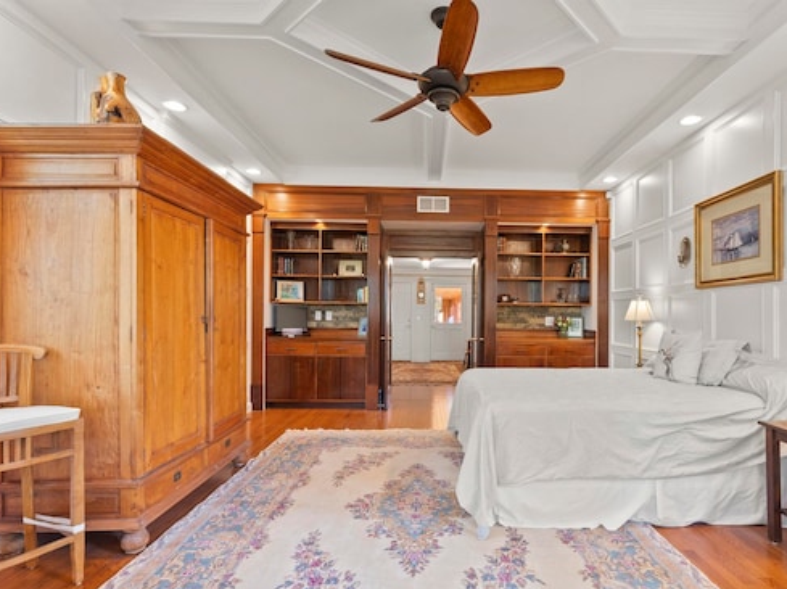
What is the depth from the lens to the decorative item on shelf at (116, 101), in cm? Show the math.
Edge pixels: (115, 72), (115, 123)
Physical span parallel to the image plane ≈ 25.2 cm
Apparent span = 123 − 72 = 51 px
Focal length ≈ 460 px
Depth = focal length × physical span ÷ apparent span = 460 × 25.2 ÷ 51 = 227.3 cm
